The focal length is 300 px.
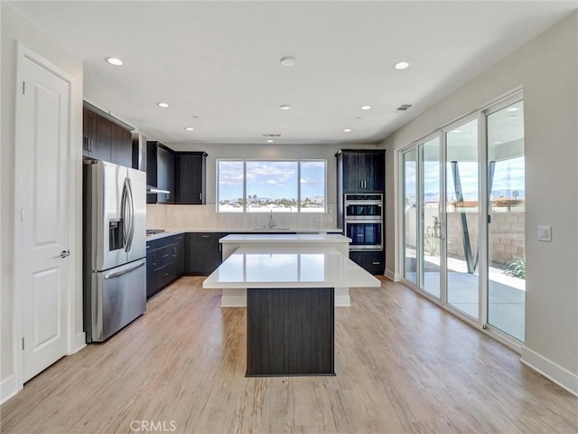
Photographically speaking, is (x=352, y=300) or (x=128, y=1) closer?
(x=128, y=1)

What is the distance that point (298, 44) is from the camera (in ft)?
8.32

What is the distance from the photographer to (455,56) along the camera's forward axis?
2.73 meters

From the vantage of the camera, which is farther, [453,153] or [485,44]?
[453,153]

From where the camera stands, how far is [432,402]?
197 centimetres

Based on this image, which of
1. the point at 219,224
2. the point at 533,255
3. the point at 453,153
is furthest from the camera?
the point at 219,224

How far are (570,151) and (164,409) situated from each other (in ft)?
10.8

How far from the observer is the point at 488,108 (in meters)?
3.08

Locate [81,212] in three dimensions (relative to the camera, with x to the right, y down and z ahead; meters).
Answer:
(-1.92, -0.05, 2.77)

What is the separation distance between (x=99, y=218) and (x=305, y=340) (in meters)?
2.22

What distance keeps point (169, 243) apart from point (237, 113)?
7.99ft

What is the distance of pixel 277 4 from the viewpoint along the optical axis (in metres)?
2.06

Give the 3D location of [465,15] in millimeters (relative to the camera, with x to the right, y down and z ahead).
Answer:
(1279, -1456, 2164)

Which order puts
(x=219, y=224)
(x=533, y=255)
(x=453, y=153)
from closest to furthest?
(x=533, y=255)
(x=453, y=153)
(x=219, y=224)

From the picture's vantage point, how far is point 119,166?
3.11 m

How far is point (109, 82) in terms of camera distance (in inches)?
129

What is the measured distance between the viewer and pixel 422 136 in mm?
4426

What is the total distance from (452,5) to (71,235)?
3494 millimetres

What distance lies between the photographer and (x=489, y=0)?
203 cm

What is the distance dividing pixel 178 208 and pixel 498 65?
5.73 meters

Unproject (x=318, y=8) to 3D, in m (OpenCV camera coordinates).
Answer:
(0.21, -1.46, 2.09)

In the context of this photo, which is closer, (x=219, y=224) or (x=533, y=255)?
(x=533, y=255)

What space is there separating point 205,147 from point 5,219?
456cm
